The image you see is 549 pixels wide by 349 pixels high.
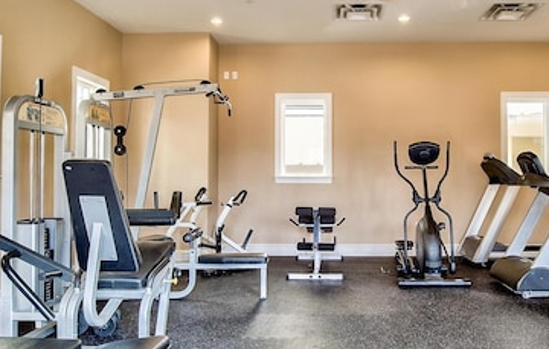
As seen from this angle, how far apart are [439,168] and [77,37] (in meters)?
4.68

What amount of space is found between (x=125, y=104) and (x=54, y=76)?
4.63ft

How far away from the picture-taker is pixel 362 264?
229 inches

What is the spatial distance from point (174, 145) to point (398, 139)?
9.77 feet

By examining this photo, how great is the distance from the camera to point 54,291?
3.49 meters

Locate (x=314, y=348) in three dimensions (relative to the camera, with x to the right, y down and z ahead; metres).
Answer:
(0.27, 1.11, 3.07)

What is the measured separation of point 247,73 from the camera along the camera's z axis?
6547 millimetres

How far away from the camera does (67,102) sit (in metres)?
4.98

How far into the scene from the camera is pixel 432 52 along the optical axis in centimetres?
627

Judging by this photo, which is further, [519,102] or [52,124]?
[519,102]

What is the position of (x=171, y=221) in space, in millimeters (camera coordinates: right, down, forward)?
(-761, 351, 3666)

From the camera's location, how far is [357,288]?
4.63 m

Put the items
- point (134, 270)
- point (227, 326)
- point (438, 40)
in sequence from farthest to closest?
point (438, 40) → point (227, 326) → point (134, 270)

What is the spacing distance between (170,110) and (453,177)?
152 inches

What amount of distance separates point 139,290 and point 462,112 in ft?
16.6

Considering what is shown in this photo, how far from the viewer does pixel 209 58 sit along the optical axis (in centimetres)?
605

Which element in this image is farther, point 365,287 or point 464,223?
point 464,223

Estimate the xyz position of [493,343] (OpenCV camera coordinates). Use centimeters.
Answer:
(145, 112, 302)

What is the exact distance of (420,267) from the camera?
4.83 metres

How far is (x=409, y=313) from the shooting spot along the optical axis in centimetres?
377

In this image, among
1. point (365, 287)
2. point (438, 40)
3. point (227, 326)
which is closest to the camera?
point (227, 326)

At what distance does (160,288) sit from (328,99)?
13.1ft

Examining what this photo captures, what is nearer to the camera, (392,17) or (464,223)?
(392,17)
